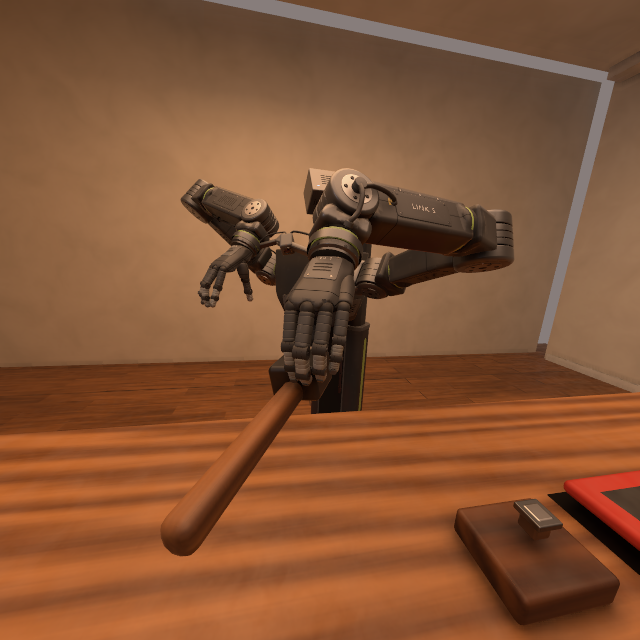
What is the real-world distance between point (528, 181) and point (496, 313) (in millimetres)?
1527

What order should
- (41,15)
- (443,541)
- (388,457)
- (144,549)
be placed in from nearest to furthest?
(144,549) < (443,541) < (388,457) < (41,15)

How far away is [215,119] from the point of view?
2.293m

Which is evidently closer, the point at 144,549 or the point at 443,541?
the point at 144,549

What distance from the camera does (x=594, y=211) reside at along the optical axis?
9.206ft

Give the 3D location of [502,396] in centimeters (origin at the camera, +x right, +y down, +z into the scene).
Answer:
(161.5, 67.7, 230.4)

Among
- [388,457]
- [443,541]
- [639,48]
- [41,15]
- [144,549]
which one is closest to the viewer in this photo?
[144,549]

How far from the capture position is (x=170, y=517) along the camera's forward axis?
138 millimetres

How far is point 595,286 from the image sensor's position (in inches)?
110.16

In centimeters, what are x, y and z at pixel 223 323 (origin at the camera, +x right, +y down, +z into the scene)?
(-100.8, 3.7, 271.9)

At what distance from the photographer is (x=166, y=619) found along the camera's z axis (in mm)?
251

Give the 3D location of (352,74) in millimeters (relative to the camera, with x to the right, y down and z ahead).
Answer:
(299, -2258, 2395)

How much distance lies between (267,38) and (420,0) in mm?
1235

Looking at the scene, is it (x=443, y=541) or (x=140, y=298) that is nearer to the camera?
(x=443, y=541)

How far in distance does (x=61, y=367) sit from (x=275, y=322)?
6.804 ft

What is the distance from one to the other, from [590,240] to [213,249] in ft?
13.139

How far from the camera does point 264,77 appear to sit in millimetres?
2284

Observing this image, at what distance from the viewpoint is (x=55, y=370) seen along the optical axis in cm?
243.8

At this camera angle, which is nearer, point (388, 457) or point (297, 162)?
point (388, 457)

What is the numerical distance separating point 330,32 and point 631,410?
3.280 meters

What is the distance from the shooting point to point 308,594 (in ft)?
0.898

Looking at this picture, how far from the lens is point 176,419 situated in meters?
1.799

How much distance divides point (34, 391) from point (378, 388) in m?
2.814
